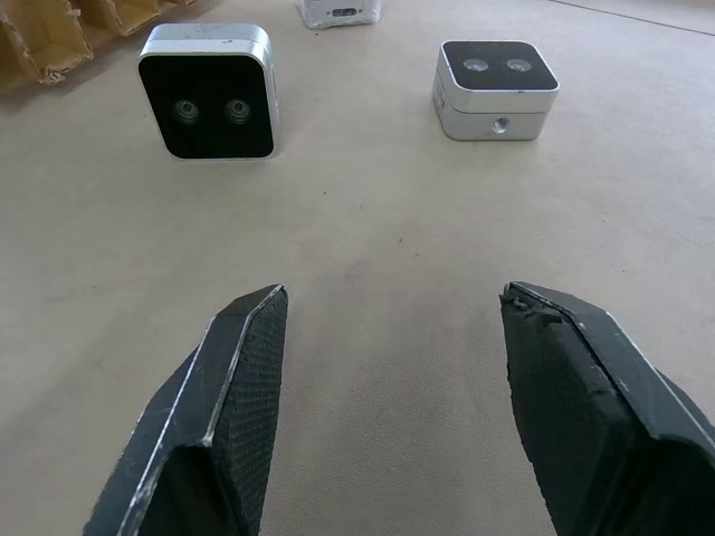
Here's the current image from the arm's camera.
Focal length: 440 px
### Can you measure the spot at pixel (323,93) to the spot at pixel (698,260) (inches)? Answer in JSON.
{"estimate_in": 6.6}

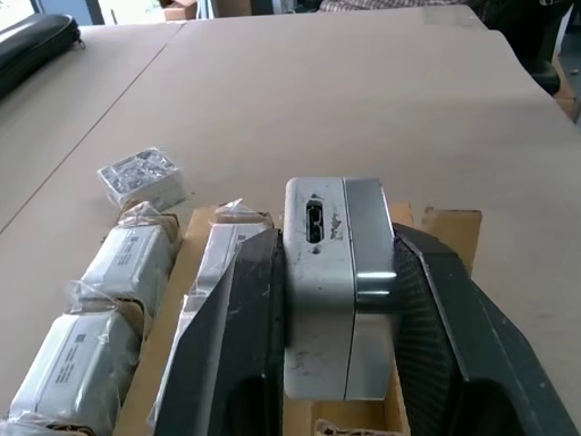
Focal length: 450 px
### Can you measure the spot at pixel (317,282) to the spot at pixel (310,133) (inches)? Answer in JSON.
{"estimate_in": 10.7}

